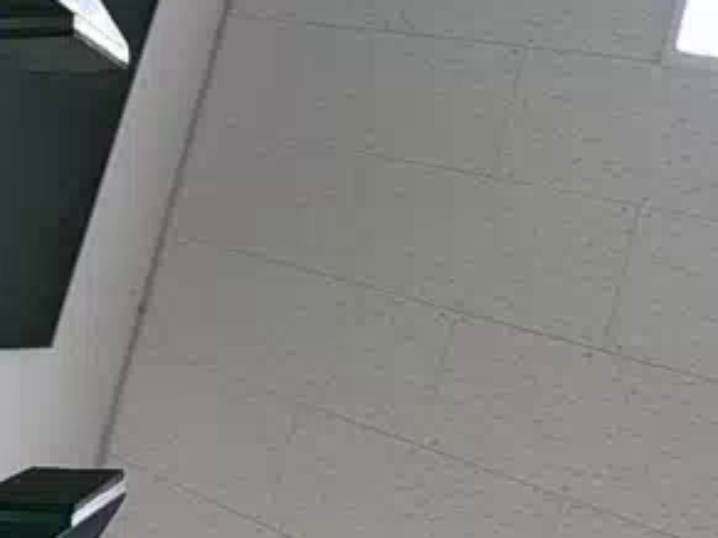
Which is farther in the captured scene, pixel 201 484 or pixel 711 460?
pixel 201 484

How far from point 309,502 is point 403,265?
0.569m

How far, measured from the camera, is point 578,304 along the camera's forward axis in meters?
1.046

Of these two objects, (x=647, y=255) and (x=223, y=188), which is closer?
(x=647, y=255)

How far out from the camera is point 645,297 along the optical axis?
1006 millimetres

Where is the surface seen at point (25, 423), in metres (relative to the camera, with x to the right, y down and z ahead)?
(-0.713, 0.331, 1.170)

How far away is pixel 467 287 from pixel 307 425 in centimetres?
47.8

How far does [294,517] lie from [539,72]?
1116 millimetres

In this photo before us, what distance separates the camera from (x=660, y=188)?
1.017m

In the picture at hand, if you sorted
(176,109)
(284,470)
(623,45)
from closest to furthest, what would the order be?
(623,45), (284,470), (176,109)

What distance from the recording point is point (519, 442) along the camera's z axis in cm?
105.5

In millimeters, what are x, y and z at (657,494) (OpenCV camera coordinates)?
(560, 424, 961)

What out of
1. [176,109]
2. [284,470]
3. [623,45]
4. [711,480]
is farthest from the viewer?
[176,109]

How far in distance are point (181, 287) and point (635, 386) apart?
106.4 cm

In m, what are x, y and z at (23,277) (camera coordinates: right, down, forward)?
(-0.650, 0.017, 1.063)

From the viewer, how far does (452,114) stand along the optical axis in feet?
3.864

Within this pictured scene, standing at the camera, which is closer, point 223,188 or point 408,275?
point 408,275

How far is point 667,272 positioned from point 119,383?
1304mm

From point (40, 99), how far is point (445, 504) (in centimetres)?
110.6

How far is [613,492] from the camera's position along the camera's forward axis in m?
0.987

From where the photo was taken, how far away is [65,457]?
1.292 metres

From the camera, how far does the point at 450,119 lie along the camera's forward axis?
1.178 meters

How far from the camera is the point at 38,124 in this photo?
1005 mm
